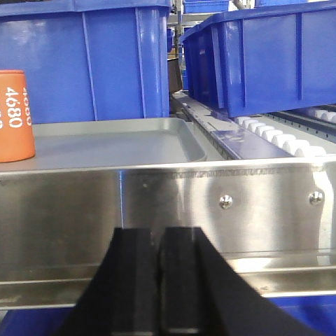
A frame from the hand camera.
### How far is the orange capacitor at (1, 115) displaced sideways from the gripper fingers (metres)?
0.136 m to the left

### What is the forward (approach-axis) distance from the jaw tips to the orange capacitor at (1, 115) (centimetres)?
20.9 cm

